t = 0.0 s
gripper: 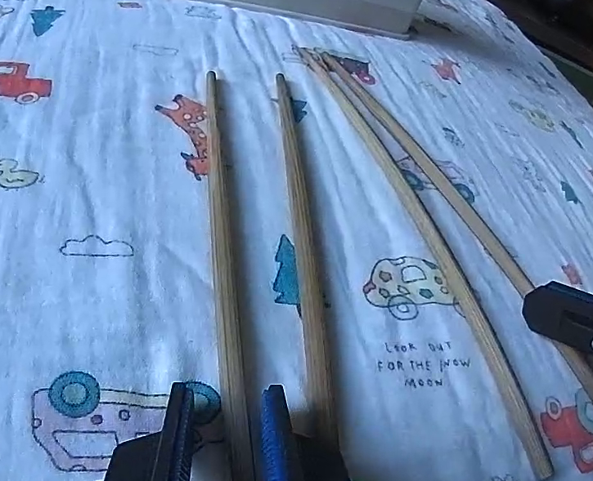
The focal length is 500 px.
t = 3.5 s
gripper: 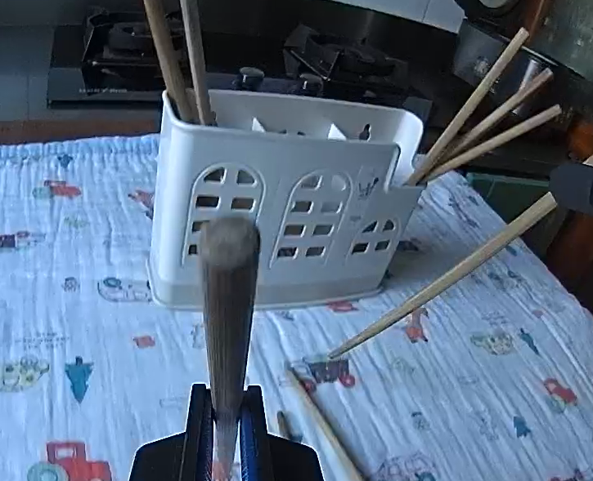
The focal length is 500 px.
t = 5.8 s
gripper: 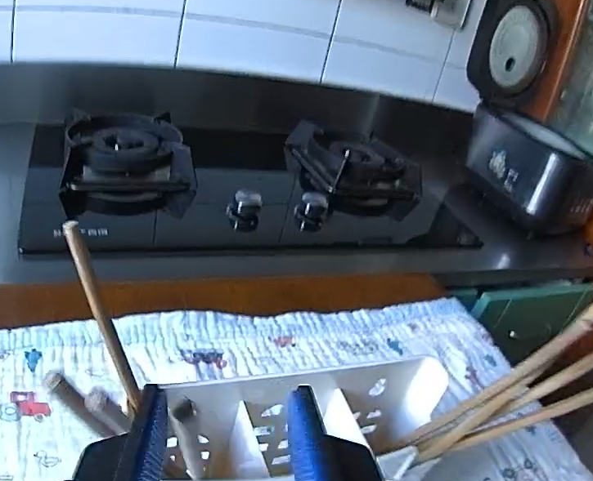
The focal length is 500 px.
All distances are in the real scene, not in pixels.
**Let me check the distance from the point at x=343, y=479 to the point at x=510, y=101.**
122.5 centimetres

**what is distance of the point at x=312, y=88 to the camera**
108.2 centimetres

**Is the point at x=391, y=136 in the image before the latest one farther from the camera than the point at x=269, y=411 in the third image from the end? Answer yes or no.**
yes

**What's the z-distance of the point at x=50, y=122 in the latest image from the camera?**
89.2 centimetres

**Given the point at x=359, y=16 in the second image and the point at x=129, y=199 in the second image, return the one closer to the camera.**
the point at x=129, y=199 in the second image

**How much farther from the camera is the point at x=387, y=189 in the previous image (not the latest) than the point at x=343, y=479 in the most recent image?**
26.4 centimetres

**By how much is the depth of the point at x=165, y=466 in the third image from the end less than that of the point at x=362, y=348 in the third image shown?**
44.8 centimetres

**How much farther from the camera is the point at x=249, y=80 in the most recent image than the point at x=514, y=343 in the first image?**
83.6 centimetres

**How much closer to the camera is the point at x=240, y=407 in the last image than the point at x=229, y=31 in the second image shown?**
82.3 centimetres

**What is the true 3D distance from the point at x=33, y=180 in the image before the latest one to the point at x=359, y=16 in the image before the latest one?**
100.4 centimetres

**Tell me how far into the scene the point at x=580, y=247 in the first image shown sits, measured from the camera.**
25.1 centimetres

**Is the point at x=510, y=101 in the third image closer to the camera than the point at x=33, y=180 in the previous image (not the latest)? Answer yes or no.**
no

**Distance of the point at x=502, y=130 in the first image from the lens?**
30.6 centimetres

